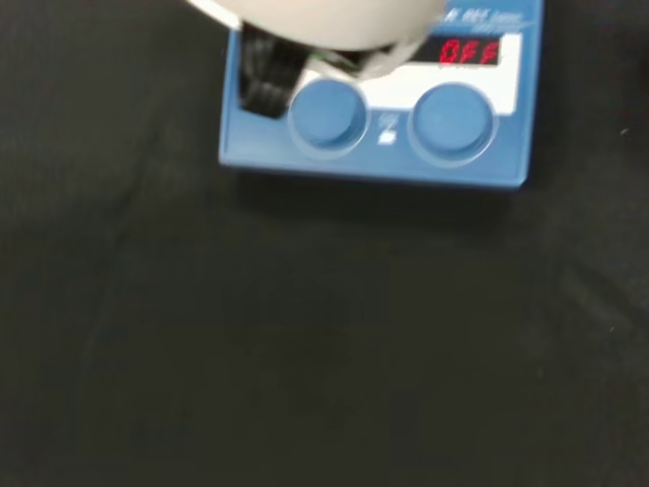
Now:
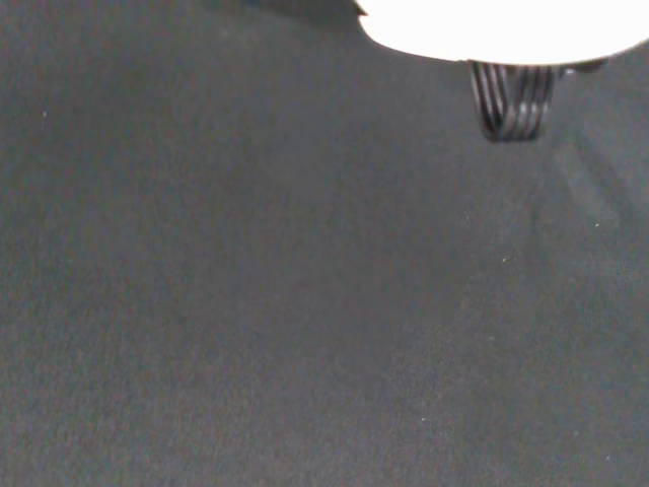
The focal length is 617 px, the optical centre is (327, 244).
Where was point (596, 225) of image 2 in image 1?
[612, 331]
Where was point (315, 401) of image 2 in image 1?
out of view
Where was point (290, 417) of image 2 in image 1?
out of view
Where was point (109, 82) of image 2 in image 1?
[207, 293]
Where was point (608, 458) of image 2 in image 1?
out of view
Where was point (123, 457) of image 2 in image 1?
out of view
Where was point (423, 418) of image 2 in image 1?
out of view
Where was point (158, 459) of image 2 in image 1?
out of view
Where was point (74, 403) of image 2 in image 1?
out of view
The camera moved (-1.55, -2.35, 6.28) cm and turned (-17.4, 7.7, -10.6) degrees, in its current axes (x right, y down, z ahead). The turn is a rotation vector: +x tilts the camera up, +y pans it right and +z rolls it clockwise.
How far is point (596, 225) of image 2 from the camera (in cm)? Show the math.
Match in image 1: (612, 331)
Lens distortion: small
Corrected for the turn = (612, 331) rotated by (17.4, -7.7, 10.6) degrees = (512, 184)
Parallax in x = 512 - 596 = -84 px
Pixels from centre = 512 - 327 = 185 px
Depth = (focal length * move right - pixels from centre * move ahead) / parallax = (617 * (-1.55) - 185 * 6.28) / (-84) = (-956.35 - 1161.8) / (-84) = -2118.15 / (-84) = 25.2 cm
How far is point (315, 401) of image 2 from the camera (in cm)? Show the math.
Match in image 1: out of view, so can't triangulate
Estimated depth ~ 23.7 cm
